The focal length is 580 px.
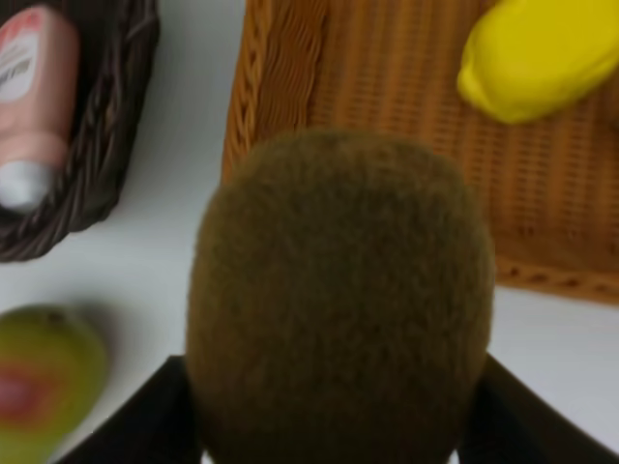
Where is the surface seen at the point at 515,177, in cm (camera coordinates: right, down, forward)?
(11.5, -3.3, 32.6)

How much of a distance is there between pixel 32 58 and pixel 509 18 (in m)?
0.244

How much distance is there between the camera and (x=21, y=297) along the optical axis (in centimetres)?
34.6

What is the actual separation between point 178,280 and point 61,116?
0.357 ft

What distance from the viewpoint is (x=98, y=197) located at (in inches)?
11.71

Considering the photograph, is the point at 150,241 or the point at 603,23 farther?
the point at 150,241

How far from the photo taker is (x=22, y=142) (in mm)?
290

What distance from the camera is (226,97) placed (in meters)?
0.354

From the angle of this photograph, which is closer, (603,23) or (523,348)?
(603,23)

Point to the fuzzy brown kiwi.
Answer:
(338,301)

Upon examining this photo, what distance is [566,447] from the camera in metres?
0.092

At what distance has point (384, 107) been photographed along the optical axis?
33.7cm

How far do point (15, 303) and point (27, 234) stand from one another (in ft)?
0.341

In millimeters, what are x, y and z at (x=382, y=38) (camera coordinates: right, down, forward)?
(43, -116, 344)

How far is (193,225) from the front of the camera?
1.133 feet

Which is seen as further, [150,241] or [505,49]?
[150,241]

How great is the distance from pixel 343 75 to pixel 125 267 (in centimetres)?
17.0

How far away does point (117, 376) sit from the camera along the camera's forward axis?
33.7 centimetres
